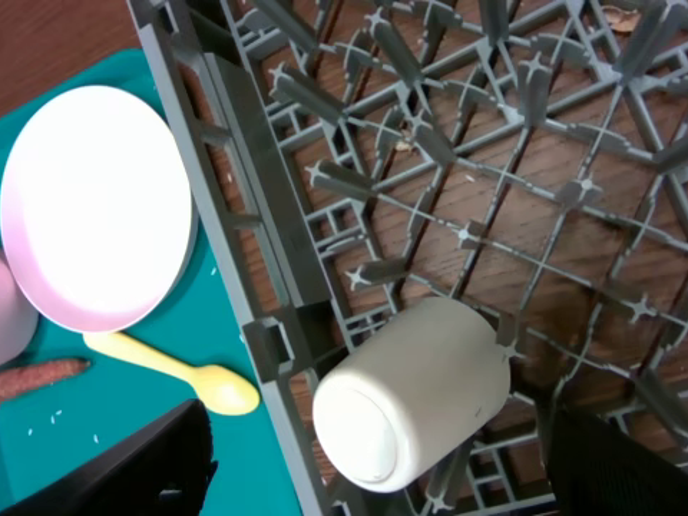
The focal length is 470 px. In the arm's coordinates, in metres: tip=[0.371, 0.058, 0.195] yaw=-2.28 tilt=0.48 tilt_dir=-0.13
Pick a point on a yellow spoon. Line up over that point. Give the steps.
Yellow spoon: at (228, 394)
Spot straight below the gripper: (459, 315)
Offset right in the picture ≈ -0.165 m
Offset up in the picture ≈ -0.072 m
Picture right, in the arm's axes = (cos(yaw), sin(yaw)) = (cos(-2.28), sin(-2.28)) = (-0.651, -0.759)
Picture up, in the arm's axes = (-sin(yaw), cos(yaw)) = (0.759, -0.651)
Move = offset right * picture right + offset up * picture up = -0.165 * (-0.651, -0.759) + (-0.072) * (0.759, -0.651) = (0.053, 0.172) m
New position = tip + move = (0.371, 0.058) + (0.053, 0.172) = (0.424, 0.230) m
Distance to move = sqrt(0.053^2 + 0.172^2) = 0.180 m
Lined up already (within 0.02 m)? 0.180 >= 0.02, so no
